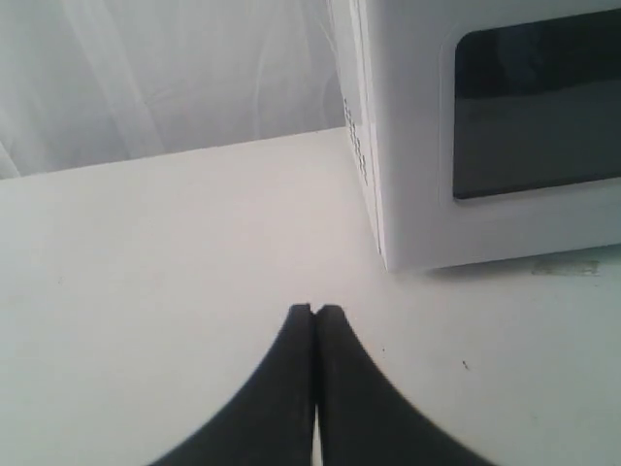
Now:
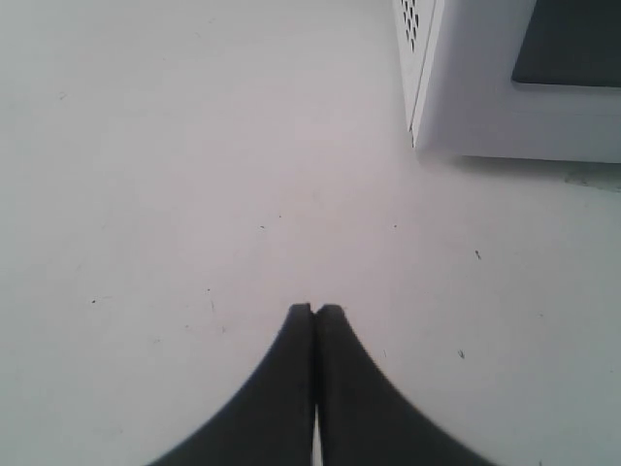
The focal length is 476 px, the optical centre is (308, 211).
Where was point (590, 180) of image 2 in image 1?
[555, 269]
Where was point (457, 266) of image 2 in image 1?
[446, 383]
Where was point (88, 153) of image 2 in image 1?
[85, 333]
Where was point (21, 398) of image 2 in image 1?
out of view
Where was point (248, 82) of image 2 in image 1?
[228, 231]
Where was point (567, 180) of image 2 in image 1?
[533, 273]
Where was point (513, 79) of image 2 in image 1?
[455, 196]
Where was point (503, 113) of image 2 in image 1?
[455, 226]
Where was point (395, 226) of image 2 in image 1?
[381, 351]
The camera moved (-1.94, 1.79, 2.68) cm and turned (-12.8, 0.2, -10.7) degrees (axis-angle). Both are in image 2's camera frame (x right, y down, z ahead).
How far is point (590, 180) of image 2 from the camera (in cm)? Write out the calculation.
Match in image 1: (555, 269)
Lens distortion: small
With the camera's turn undone = (555, 269) rotated by (12.8, -0.2, 10.7) degrees = (545, 207)
Parallax in x = 545 - 590 = -45 px
Pixels from centre = 545 - 308 = 237 px
Depth = (focal length × move right - pixels from centre × move ahead) / parallax = (476 × (-1.94) - 237 × 2.68) / (-45) = (-923.44 - 635.16) / (-45) = -1558.6 / (-45) = 34.6 cm
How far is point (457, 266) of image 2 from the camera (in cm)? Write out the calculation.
Match in image 1: (446, 383)
Lens distortion: small
With the camera's turn undone = (446, 383) rotated by (12.8, -0.2, 10.7) degrees = (414, 291)
Parallax in x = 414 - 457 = -43 px
Pixels from centre = 414 - 308 = 106 px
Depth = (focal length × move right - pixels from centre × move ahead) / parallax = (476 × (-1.94) - 106 × 2.68) / (-43) = (-923.44 - 284.08) / (-43) = -1207.52 / (-43) = 28.1 cm
